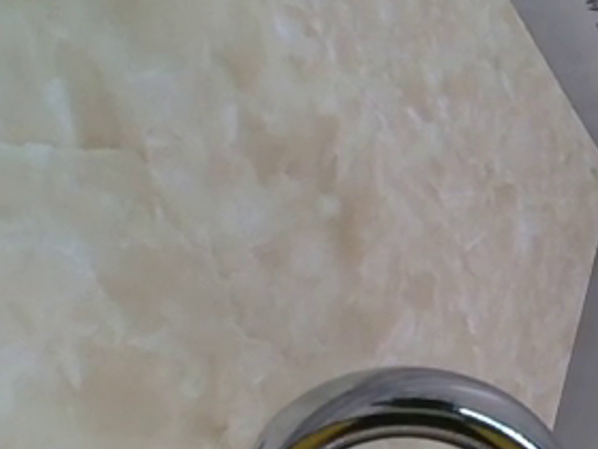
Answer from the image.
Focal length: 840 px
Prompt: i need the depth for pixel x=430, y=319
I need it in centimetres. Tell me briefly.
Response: Depth: 52.7 cm.

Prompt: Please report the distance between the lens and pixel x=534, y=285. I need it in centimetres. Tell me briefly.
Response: Close to 64.5 cm.

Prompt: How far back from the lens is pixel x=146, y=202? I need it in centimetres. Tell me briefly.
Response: 35.7 cm from the camera.

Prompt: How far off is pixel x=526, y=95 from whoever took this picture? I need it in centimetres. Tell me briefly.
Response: About 61.8 cm from the camera.

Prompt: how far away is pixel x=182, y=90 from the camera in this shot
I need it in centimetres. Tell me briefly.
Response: Its depth is about 37.2 cm.

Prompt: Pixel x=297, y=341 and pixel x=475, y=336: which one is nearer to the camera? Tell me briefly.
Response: It's pixel x=297, y=341.

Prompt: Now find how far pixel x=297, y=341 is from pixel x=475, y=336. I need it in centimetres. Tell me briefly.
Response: Straight line: 18.9 cm.

